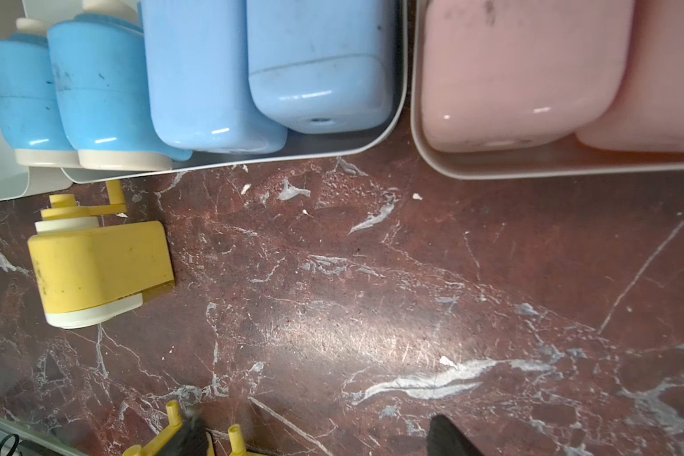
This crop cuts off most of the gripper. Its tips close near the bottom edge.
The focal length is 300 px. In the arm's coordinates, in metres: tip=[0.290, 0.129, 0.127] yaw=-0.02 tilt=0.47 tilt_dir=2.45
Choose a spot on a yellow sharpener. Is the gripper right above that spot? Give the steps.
Yellow sharpener: pixel (100, 267)
Going straight down, the gripper lands at: (381, 310)
Gap right in the image ≈ -0.191 m
Gap up in the image ≈ 0.024 m
Image right, in the arm's axes = (cos(yaw), sin(yaw)) = (cos(-0.02), sin(-0.02)) = (1.000, -0.020)
Image up, in the arm's axes = (-sin(yaw), cos(yaw)) = (0.020, 1.000)
Move = gap right * image right + gap up * image up = -0.191 * (1.000, -0.020) + 0.024 * (0.020, 1.000) = (-0.191, 0.028) m
New position = tip + move = (0.290, 0.129) + (-0.191, 0.028) = (0.099, 0.157) m
Distance to move = sqrt((-0.191)^2 + 0.028^2) = 0.193 m
Lined up (within 0.02 m)? 0.193 >= 0.02, so no
